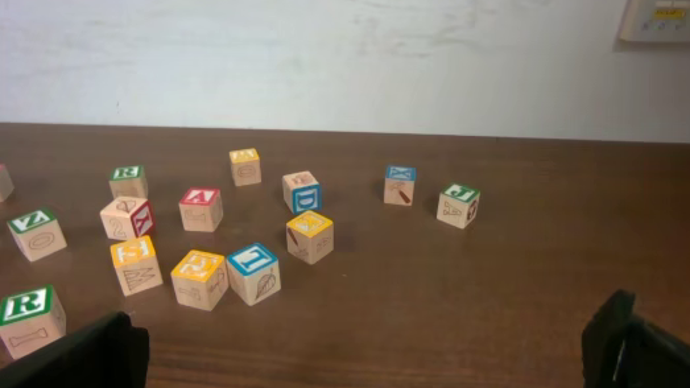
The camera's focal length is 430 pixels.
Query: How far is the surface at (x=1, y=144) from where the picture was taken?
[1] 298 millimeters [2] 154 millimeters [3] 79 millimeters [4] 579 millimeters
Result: 4
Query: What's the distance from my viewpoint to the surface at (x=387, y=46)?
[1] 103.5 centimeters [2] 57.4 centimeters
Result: 2
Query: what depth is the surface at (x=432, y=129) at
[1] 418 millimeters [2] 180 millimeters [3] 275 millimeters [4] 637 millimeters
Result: 4
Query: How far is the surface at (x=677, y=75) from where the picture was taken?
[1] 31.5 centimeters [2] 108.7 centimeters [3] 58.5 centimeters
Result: 3
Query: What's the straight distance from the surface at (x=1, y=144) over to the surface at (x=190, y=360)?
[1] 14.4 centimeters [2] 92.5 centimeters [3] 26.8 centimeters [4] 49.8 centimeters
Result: 4
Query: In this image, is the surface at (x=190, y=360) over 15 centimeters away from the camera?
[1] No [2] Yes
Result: 2
